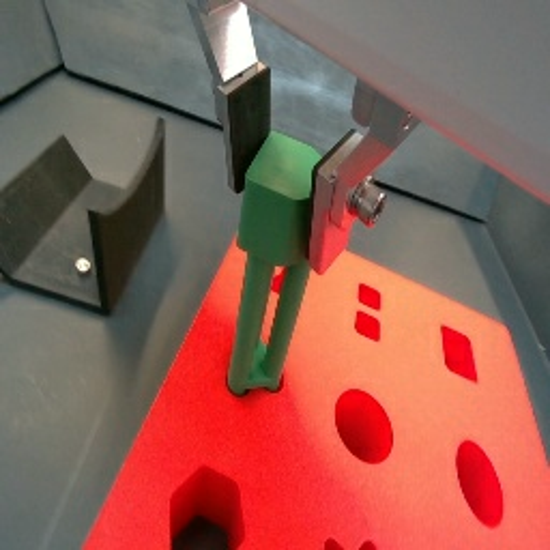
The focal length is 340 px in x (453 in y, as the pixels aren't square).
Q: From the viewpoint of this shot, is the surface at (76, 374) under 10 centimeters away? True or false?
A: False
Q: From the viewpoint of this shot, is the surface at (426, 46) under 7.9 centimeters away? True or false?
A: True
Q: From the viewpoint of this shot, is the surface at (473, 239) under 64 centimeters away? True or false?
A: True
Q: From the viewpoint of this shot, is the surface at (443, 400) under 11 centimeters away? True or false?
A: False
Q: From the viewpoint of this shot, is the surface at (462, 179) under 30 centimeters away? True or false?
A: False
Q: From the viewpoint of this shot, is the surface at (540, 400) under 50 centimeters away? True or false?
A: True
